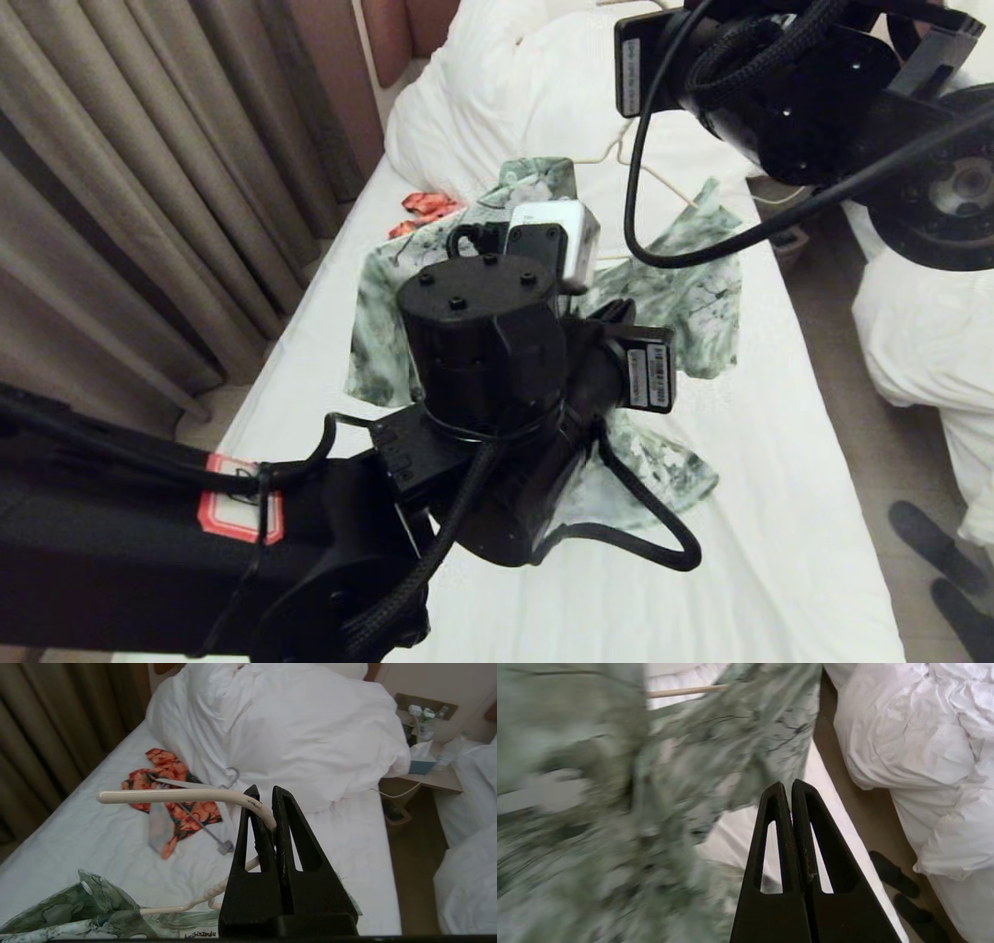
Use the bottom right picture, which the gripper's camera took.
(1) Let me know the depth of pixel x=848, y=755. Tell me briefly.
Solution: Depth: 1.257 m.
(2) Let me know the depth of pixel x=924, y=915. Tell me briefly.
Solution: Depth: 1.297 m.
(3) Let me know the depth of pixel x=928, y=731. Tell me briefly.
Solution: Depth: 1.064 m.
(4) Let me know the depth of pixel x=957, y=774. Tell me briefly.
Solution: Depth: 0.987 m.
(5) Let me know the depth of pixel x=874, y=682. Tell me briefly.
Solution: Depth: 1.200 m.
(6) Let me know the depth of pixel x=922, y=861. Tell me briefly.
Solution: Depth: 0.998 m.
(7) Tell me if pixel x=951, y=816 is beyond 2 m from the camera. Return a boolean.
Solution: false
(8) In three-dimensional space, how far apart are pixel x=922, y=861 and pixel x=848, y=755? Tell me briefly.
Solution: Best guess: 0.468 m.
